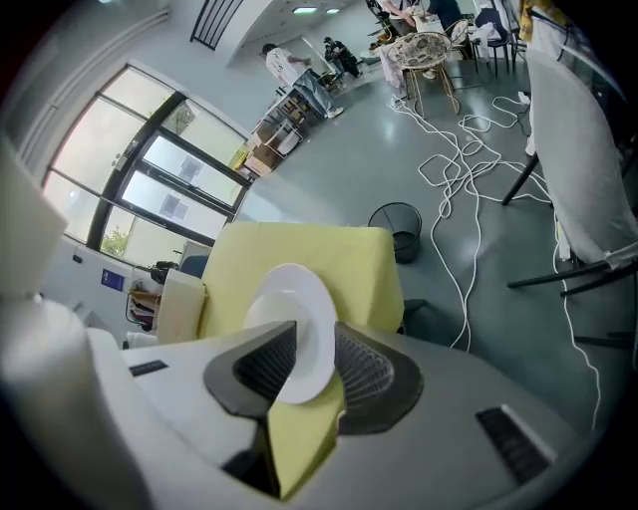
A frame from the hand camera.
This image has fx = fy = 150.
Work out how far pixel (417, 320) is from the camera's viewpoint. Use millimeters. ~630mm
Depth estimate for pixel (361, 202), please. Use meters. ~1.119m
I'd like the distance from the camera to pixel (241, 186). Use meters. ~3.100m
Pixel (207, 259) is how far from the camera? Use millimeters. ~554mm
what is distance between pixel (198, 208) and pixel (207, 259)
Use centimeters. ~298.0cm
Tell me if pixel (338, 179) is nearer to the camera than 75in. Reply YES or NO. YES
